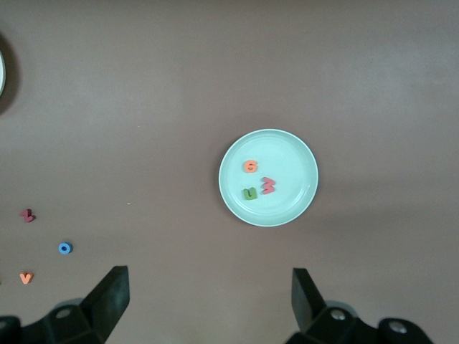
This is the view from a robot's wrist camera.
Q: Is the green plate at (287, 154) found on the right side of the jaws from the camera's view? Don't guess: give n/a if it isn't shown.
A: Yes
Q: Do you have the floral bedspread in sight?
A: No
